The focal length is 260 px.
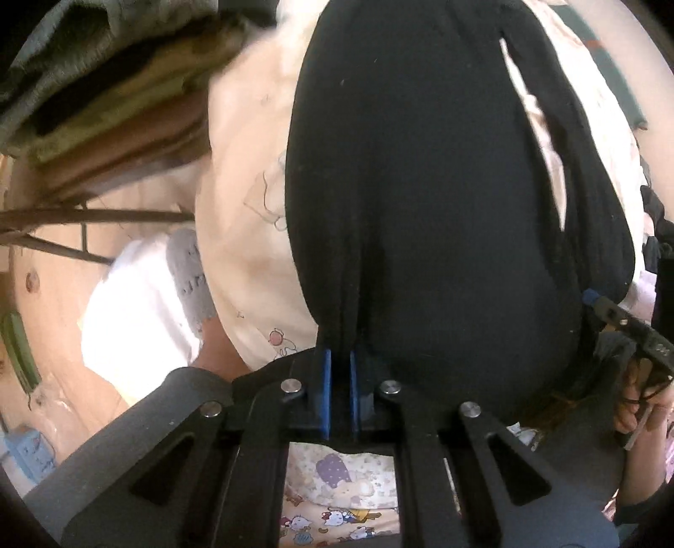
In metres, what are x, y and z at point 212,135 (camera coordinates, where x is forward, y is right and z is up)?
(0.168, -0.100, 0.106)

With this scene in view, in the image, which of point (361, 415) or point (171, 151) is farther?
point (171, 151)

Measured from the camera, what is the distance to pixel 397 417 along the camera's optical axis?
0.224 ft

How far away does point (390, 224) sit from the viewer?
0.510ft

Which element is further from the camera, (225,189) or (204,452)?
(225,189)

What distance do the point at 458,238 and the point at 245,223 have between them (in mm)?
146

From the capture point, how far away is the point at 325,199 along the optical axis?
5.48 inches

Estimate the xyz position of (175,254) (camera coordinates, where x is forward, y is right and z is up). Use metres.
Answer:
(0.336, -0.247, 0.023)

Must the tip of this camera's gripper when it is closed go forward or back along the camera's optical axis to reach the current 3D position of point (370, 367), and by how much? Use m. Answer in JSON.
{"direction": "back", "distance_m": 0.035}

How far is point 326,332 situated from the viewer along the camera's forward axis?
0.123 m

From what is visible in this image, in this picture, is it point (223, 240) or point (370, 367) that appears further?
point (223, 240)

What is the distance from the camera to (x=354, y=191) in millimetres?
144

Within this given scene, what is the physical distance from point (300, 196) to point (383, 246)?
57mm

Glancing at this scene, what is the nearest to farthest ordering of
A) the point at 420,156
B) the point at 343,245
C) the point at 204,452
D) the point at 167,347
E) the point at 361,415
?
the point at 204,452
the point at 361,415
the point at 343,245
the point at 420,156
the point at 167,347

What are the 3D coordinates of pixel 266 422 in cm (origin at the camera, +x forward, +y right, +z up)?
(6.2, -2.0, -4.3)

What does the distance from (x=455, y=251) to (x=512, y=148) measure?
14.8 centimetres

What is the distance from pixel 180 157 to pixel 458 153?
26.6 cm

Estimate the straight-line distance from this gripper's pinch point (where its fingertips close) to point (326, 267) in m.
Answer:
0.037

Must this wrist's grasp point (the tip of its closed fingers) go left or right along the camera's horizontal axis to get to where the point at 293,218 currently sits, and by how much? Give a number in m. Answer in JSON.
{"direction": "left", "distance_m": 0.025}

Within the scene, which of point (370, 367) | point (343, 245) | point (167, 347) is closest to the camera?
point (370, 367)

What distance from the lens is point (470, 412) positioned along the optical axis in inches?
2.57

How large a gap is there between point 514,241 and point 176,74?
337mm

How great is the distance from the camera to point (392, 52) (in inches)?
6.12

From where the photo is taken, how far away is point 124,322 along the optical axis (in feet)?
1.310

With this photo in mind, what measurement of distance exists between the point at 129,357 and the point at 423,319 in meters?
0.585

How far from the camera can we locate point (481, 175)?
0.179 m

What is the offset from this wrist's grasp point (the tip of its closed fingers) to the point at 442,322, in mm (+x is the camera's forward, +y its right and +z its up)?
(37, 72, -1)
